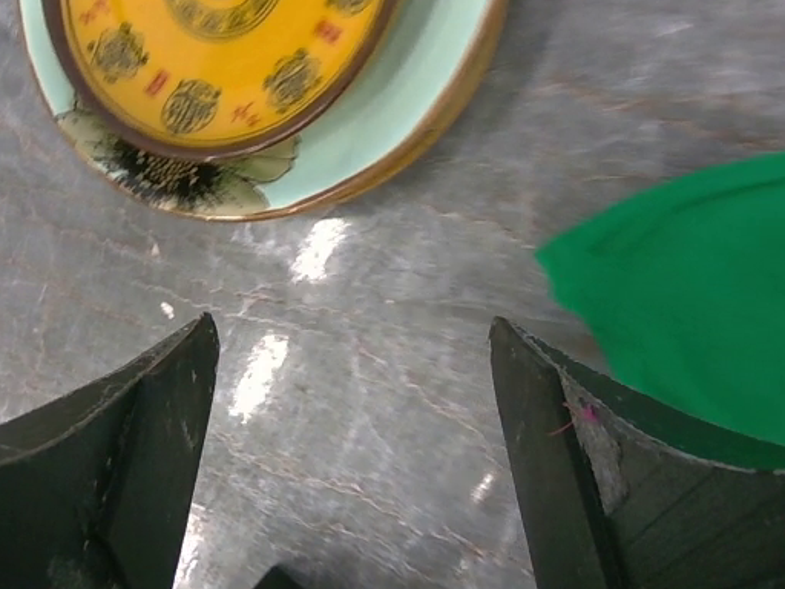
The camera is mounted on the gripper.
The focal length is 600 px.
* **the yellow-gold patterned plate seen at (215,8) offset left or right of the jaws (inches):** 2.0 to the left
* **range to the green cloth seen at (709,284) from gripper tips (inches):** 3.7
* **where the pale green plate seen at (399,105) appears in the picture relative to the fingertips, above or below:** above
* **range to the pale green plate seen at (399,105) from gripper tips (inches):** 3.3
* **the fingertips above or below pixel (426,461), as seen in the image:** above
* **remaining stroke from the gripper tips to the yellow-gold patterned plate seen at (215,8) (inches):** 5.2
